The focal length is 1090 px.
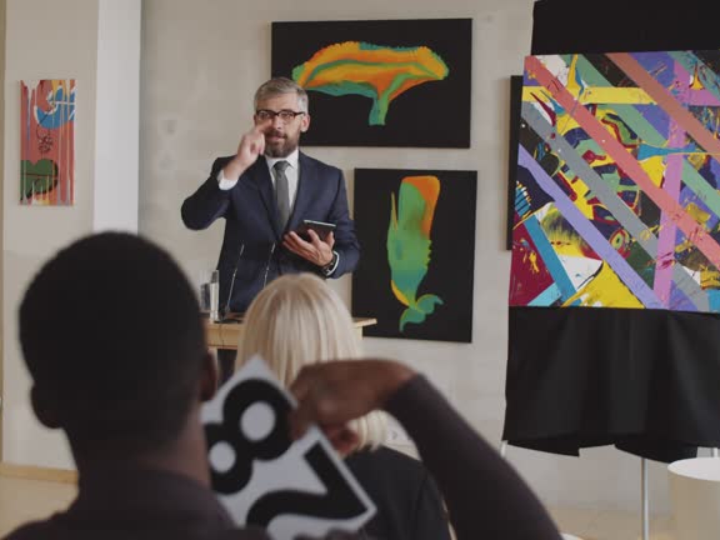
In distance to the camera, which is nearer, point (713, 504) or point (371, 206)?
point (713, 504)

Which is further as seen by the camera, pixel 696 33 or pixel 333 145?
pixel 333 145

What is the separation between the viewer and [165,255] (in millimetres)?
869

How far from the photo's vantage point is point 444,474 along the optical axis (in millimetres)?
993

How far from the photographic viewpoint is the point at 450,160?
16.8 ft

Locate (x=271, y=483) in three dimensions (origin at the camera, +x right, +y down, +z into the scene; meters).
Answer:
(-0.09, 0.21, 1.05)

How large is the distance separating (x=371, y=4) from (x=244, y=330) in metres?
3.92

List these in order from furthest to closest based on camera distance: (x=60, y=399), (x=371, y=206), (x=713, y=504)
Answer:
(x=371, y=206) → (x=713, y=504) → (x=60, y=399)

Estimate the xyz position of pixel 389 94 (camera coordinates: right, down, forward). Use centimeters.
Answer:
(14, -84, 518)

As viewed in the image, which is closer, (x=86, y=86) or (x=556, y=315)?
(x=556, y=315)

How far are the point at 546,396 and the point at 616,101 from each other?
0.93 metres

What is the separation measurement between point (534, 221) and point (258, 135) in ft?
3.03

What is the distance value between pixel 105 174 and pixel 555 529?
182 inches

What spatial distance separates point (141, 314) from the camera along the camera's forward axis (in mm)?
825

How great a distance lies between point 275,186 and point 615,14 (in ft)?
4.30

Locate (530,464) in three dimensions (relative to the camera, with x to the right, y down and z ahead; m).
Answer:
(0.79, 0.90, 5.04)

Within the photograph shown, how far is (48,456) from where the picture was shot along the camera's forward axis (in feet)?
17.9

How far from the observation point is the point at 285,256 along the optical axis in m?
3.80

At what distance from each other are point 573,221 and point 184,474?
2626 millimetres

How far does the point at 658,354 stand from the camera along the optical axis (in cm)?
328

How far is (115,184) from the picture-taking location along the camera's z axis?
5.43 m

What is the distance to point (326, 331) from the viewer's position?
148 cm

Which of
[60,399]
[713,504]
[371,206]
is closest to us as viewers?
[60,399]
